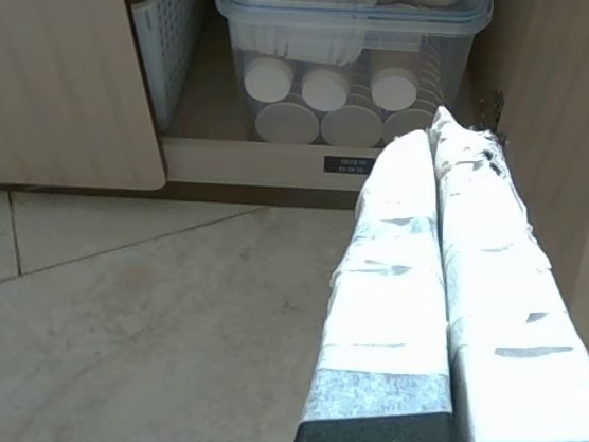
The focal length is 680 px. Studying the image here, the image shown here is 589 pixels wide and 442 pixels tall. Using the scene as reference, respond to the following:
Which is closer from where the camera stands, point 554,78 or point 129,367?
point 554,78

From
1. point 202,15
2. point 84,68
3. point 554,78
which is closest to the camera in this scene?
point 554,78

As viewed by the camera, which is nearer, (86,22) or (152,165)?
(86,22)

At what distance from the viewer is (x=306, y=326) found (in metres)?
0.836

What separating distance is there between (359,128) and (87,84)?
1.061 feet

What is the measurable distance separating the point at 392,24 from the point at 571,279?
0.323 m

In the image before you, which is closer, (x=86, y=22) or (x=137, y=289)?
(x=86, y=22)

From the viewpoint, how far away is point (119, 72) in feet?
2.449

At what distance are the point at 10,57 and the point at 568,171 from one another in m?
0.575

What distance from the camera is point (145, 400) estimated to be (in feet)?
2.592

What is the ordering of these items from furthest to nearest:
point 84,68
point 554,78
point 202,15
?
point 202,15
point 84,68
point 554,78

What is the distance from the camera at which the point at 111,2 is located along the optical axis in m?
0.673

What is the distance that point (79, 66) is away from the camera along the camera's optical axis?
744 mm

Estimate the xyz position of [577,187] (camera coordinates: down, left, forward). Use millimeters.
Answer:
(-28, -240, 553)

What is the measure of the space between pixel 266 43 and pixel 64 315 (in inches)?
15.82

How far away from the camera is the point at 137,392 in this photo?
31.32 inches

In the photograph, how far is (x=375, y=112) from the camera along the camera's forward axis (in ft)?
2.769

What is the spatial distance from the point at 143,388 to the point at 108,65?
1.168 feet

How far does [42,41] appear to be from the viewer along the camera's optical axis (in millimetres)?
721

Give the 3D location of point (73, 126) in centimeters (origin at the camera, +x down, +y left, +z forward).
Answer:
(-11.0, 25.1, 82.2)

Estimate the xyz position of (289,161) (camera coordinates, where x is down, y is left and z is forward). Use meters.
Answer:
(-0.076, 0.003, 0.875)

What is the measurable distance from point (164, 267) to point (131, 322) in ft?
0.274

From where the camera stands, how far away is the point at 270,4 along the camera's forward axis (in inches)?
28.52
